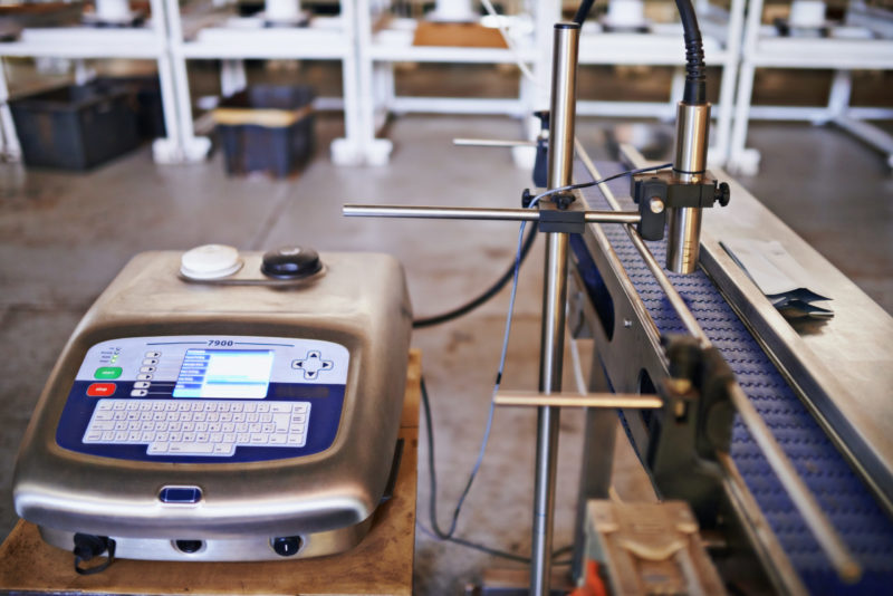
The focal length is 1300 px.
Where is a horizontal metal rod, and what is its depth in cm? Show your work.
Position in the image: (481, 213)
Endpoints: (343, 209), (640, 218)
Size in pixels = sqrt((640 - 343)**2 + (218 - 209)**2) = 297 px
Physical size ~ 33.8 cm
Distance = focal length * physical size / size in pixels = 1300 * 33.8 / 297 = 147.9 cm
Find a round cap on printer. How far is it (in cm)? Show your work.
Position in the image: (210, 261)
Endpoints: (180, 265), (240, 259)
Size in pixels = sqrt((240 - 180)**2 + (265 - 259)**2) = 60 px
Physical size ~ 8.2 cm
Distance = focal length * physical size / size in pixels = 1300 * 8.2 / 60 = 177.7 cm
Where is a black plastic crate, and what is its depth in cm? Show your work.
Position in the image: (75, 126)
Endpoints: (16, 131), (136, 122)
Size in pixels = sqrt((136 - 16)**2 + (131 - 122)**2) = 120 px
Physical size ~ 41.3 cm
Distance = focal length * physical size / size in pixels = 1300 * 41.3 / 120 = 447.4 cm
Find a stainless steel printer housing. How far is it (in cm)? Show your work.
Position in the image: (231, 487)
Endpoints: (13, 493), (409, 333)
Size in pixels = sqrt((409 - 13)**2 + (493 - 333)**2) = 427 px
Physical size ~ 50.5 cm
Distance = focal length * physical size / size in pixels = 1300 * 50.5 / 427 = 153.7 cm
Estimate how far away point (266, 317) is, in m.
1.631
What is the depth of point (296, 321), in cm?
162.2
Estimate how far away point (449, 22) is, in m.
4.913
